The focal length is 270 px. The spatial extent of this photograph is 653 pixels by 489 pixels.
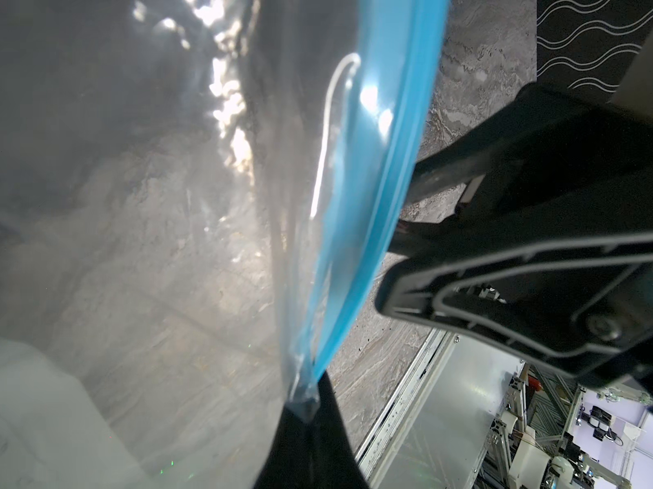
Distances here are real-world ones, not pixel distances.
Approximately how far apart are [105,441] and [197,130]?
17.7 centimetres

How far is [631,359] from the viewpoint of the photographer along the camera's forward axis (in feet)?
0.310

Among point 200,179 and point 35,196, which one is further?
point 200,179

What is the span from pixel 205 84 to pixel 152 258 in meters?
0.098

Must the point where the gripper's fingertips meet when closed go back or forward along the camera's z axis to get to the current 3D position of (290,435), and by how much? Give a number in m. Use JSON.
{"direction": "back", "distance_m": 0.028}

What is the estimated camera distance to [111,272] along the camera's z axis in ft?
0.463

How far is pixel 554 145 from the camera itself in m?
0.096

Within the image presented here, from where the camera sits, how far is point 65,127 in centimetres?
11.7

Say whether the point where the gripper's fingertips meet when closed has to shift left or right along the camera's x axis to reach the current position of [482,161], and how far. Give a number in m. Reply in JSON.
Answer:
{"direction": "right", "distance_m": 0.058}

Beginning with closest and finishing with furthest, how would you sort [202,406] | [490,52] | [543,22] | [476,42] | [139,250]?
[139,250]
[202,406]
[476,42]
[490,52]
[543,22]

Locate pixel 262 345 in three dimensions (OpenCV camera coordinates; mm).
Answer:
(-51, 74, 218)

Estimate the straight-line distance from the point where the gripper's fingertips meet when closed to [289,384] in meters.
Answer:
0.017

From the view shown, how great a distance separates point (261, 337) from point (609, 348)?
190 millimetres

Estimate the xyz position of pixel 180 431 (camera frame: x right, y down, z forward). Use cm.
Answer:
(-9.9, 11.8, 18.7)

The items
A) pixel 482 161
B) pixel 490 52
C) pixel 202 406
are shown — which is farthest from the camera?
pixel 490 52

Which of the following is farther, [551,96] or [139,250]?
[139,250]

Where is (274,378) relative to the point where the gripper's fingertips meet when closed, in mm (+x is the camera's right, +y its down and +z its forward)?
(-39, 59, 136)

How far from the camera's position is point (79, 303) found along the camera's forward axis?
0.135 m

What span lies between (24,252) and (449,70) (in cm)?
38.5

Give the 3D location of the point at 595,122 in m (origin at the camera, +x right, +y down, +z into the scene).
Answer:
(0.086, -0.037, 0.090)

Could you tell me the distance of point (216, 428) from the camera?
206 mm

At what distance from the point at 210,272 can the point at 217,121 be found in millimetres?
89

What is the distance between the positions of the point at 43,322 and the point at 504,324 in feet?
0.648

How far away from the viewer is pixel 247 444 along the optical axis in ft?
0.751

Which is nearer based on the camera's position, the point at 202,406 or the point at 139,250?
the point at 139,250

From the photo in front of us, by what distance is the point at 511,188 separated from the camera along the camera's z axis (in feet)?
0.344

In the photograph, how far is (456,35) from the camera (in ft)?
0.998
